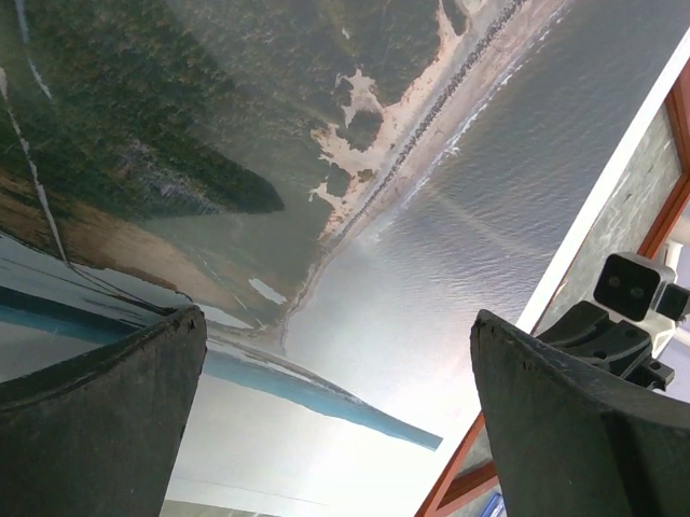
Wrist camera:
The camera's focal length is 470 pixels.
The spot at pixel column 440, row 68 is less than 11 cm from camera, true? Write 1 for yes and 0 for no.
0
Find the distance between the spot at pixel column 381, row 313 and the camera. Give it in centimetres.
22.0
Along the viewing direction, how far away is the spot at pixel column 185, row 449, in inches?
6.9
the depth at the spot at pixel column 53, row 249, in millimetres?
116
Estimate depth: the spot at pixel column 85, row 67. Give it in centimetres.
10.4
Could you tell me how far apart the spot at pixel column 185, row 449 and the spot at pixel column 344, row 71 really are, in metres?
0.148
